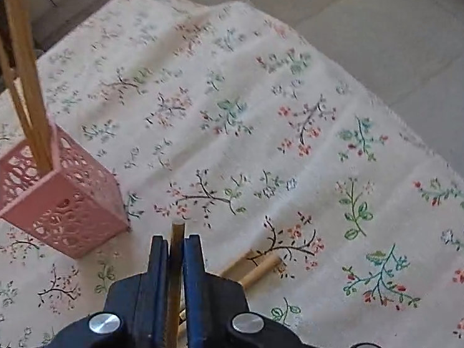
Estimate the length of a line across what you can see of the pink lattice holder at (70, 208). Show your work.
Real size ≈ 12.2 cm
Edge pixels: (6, 153), (105, 241)
Size in the image = √((105 - 6)² + (241 - 153)²) = 132 px
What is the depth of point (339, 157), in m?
0.277
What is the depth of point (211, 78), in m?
0.389
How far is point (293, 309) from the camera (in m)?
0.238
